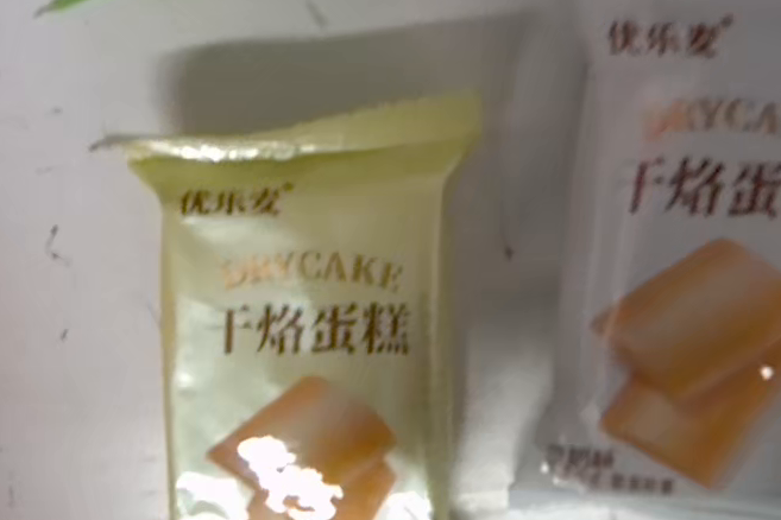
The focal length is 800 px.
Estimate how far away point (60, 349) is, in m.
0.140
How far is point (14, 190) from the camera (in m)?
0.135
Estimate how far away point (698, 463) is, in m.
0.116
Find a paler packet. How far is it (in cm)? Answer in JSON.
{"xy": [304, 319], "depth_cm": 11.9}
